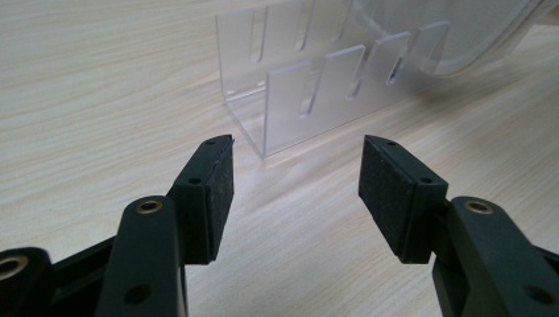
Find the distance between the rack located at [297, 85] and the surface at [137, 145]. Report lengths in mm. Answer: 115 mm.
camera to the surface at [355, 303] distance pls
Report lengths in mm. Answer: 139 mm.
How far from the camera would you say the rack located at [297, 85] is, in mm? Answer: 155 mm.
